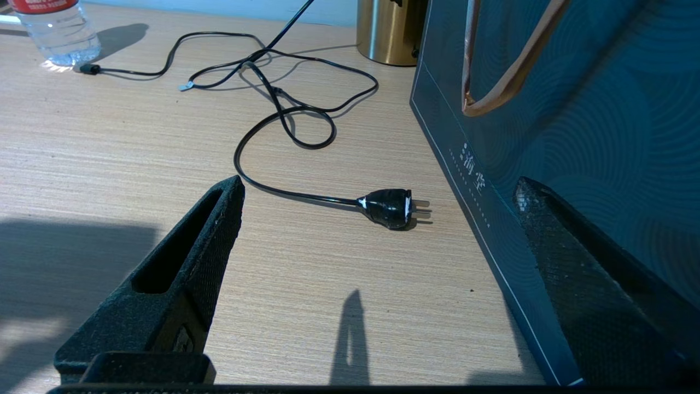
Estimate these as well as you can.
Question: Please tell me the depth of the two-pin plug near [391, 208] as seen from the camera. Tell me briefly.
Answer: Roughly 286 millimeters from the viewpoint.

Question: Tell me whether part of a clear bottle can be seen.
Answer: Yes, the lower part of a clear bottle is visible at the top left.

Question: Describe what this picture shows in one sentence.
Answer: A black cord with a plug lies on a light wood-grain surface between two dark gripper fingers, beside a large dark blue object with a brown strap or handle.

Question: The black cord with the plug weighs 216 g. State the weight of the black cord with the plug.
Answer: 216 g

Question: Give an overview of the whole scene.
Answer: A light wood-grain surface is lit by strong light that casts clear shadows. A black cord winds across it, ending in a plug near the middle, with a clear bottle at the top left and a gold-coloured container at the back. A large dark blue object with a brown strap or handle fills the right side, and dark gripper fingers reach in from the bottom.

